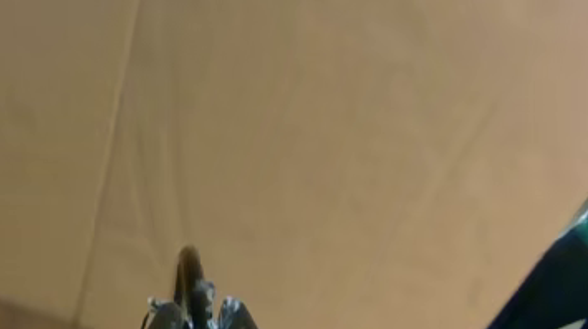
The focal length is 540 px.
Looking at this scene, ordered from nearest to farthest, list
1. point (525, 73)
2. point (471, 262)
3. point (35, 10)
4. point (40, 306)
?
1. point (35, 10)
2. point (525, 73)
3. point (471, 262)
4. point (40, 306)

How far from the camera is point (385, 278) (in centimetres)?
54.3

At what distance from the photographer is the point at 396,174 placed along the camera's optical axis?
0.483 meters

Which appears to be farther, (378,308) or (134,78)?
(378,308)

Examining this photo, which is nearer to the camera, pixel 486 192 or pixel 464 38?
pixel 464 38

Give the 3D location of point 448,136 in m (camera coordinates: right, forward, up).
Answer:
(0.122, 0.466, 0.023)

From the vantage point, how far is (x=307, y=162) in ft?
1.566

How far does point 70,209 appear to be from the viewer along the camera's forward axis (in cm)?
50.6

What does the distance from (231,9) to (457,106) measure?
194mm

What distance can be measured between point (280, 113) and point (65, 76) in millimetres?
187

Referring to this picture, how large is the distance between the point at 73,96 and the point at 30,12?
0.079m

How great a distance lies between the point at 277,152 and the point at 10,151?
0.252m

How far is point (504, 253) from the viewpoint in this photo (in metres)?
0.525

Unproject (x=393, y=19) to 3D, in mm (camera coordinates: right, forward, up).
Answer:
(71, 415, 108)

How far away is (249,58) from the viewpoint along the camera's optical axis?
42.9 centimetres

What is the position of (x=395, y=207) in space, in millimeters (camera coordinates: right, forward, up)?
(87, 501, -38)

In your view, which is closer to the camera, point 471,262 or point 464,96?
point 464,96

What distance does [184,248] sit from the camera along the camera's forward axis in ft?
1.732

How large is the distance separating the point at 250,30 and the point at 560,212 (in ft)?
1.006

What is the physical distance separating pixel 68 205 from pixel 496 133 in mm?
388

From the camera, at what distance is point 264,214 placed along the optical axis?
50.6cm

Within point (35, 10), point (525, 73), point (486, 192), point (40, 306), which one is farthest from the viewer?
point (40, 306)

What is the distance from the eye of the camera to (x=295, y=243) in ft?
1.716
